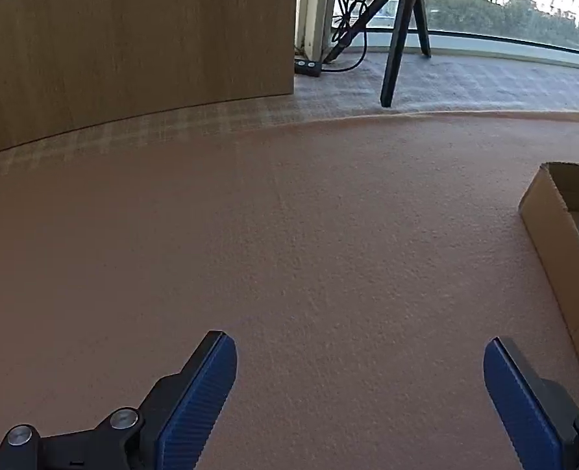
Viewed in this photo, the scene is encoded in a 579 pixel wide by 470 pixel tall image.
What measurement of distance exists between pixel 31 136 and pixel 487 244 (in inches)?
21.55

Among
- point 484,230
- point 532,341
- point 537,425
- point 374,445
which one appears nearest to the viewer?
point 537,425

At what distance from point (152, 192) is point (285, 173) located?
13.4cm

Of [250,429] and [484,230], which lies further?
[484,230]

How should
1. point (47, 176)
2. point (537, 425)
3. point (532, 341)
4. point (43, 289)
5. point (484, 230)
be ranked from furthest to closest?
point (47, 176) > point (484, 230) > point (43, 289) > point (532, 341) > point (537, 425)

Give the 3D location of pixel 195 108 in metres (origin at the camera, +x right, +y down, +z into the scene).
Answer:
(-0.120, -0.154, 0.467)

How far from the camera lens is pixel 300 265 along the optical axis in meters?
0.325

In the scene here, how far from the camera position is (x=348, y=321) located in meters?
0.294

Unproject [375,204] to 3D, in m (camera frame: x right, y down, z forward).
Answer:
(0.080, -0.028, 0.367)

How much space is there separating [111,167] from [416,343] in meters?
0.348

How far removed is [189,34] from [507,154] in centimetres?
40.2

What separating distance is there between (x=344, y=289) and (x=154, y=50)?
0.339 metres

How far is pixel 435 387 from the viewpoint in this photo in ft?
0.847

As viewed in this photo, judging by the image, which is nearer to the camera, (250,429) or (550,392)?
(550,392)

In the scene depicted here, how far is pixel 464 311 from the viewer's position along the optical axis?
0.296 metres

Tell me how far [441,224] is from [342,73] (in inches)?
11.36

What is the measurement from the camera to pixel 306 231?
0.346 meters

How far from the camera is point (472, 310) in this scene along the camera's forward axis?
29.6 cm

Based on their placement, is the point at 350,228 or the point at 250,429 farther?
the point at 350,228

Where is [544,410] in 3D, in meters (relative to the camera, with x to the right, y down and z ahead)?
(0.052, 0.038, 0.066)

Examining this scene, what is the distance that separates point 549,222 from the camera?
30.6cm

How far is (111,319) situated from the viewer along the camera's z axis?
0.956ft

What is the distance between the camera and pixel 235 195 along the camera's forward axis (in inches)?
14.68
